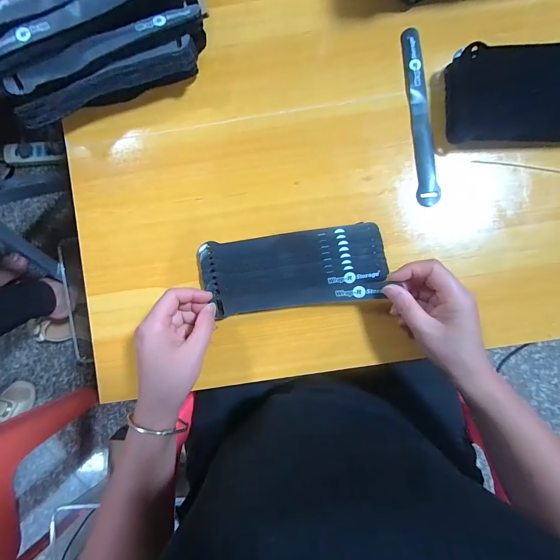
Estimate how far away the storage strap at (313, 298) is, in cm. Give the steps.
Edge pixels: (207, 286), (399, 283)
Real size ≈ 20.2 cm
Size in the image = √((399 − 207)² + (286 − 283)²) = 192 px
Focal length ≈ 300 px
Depth = focal length × real size ÷ size in the image = 300 × 20.2 ÷ 192 = 31.6 cm
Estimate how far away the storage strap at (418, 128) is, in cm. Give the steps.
Edge pixels: (410, 28), (430, 207)
Real size ≈ 20.4 cm
Size in the image = √((430 − 410)² + (207 − 28)²) = 180 px
Depth = focal length × real size ÷ size in the image = 300 × 20.4 ÷ 180 = 34.0 cm
